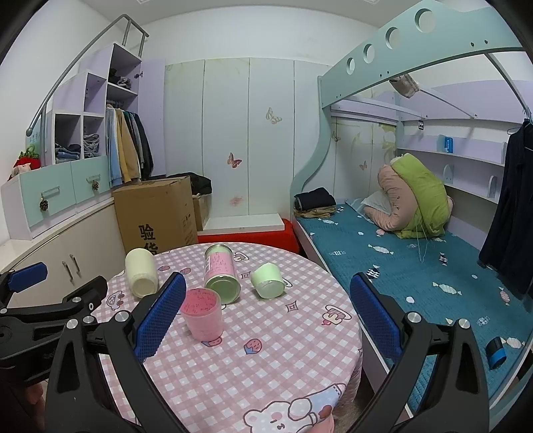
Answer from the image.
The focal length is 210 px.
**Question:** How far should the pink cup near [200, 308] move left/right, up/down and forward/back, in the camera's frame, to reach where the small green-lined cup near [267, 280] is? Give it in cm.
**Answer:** right: 9.8; up: 1.9; forward: 9.4

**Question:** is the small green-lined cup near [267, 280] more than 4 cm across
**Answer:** yep

